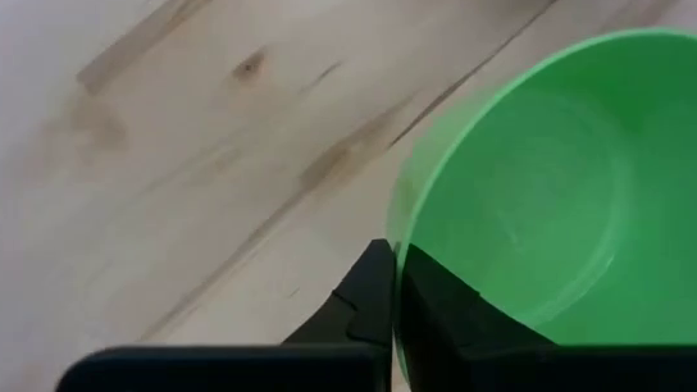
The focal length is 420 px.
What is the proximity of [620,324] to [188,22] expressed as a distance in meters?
0.23

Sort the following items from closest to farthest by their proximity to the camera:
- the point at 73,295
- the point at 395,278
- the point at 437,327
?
the point at 437,327, the point at 395,278, the point at 73,295

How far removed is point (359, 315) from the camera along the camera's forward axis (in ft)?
0.22

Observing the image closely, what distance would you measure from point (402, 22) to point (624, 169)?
0.14 meters

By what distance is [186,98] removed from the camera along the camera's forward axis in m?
0.21

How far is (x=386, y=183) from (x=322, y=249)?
0.05 meters

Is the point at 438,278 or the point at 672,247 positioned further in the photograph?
the point at 672,247

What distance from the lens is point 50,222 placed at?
209 millimetres

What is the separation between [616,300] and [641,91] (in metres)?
0.08

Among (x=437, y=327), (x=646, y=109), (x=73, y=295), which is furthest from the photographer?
(x=73, y=295)

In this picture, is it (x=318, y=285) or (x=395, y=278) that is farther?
(x=318, y=285)

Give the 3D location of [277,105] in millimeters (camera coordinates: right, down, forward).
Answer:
(-38, -49, 224)

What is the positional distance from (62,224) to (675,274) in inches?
10.53

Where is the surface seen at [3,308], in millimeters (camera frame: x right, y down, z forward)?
(-176, 57, 212)

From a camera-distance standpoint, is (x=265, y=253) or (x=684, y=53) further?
(x=265, y=253)

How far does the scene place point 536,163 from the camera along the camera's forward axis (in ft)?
0.47

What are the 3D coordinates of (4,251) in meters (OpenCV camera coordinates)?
(-0.171, 0.028, 0.207)

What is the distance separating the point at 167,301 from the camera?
0.761ft

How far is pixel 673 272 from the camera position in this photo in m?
0.14

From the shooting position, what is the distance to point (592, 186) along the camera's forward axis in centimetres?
15.0

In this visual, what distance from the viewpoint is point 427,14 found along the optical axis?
23.3 cm

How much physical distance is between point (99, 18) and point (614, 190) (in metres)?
0.24

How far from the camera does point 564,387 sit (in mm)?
36
